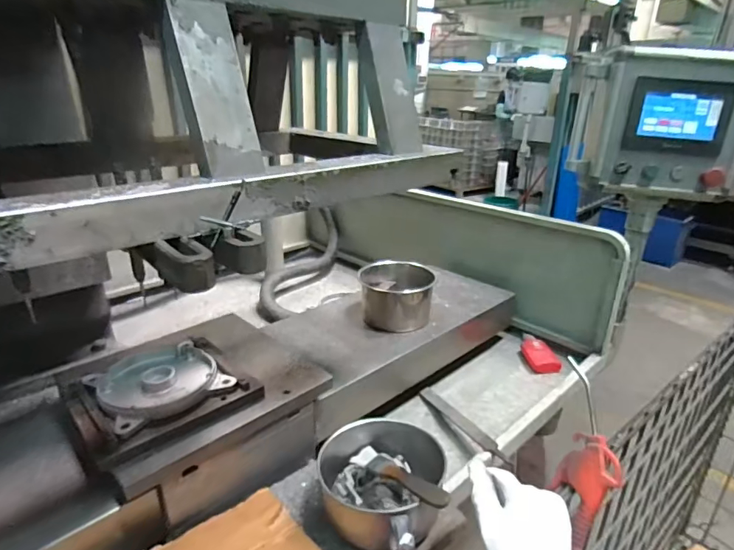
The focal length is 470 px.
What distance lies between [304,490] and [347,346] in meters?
0.28

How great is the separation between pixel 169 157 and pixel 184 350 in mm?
303

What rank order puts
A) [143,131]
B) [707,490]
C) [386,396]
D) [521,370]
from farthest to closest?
[707,490], [521,370], [386,396], [143,131]

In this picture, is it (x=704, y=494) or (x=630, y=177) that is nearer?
(x=630, y=177)

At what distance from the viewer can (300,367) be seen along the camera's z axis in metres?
0.69

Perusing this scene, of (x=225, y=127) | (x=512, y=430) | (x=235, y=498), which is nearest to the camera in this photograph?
(x=225, y=127)

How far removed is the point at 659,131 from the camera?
98.6 centimetres

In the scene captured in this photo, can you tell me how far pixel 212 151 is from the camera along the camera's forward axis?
427 mm

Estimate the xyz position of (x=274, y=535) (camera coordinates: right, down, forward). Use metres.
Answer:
(-0.106, 0.298, 0.534)

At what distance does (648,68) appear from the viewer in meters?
0.96

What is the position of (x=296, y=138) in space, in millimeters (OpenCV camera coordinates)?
(-130, -251, 861)

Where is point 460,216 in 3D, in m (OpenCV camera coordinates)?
(0.242, -0.151, 1.197)

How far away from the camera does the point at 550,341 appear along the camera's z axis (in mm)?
1031

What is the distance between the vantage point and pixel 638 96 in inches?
38.45

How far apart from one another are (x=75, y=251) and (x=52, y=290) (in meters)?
0.60

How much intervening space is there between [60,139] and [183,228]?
42.0 centimetres

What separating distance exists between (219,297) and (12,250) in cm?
106.5

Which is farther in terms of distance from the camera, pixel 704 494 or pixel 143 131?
pixel 704 494

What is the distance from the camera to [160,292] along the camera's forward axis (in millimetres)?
1333

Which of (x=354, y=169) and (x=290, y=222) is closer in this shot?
(x=354, y=169)

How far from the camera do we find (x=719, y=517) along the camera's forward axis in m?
1.23

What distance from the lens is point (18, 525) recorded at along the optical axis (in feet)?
1.64

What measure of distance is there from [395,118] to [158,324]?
0.91m
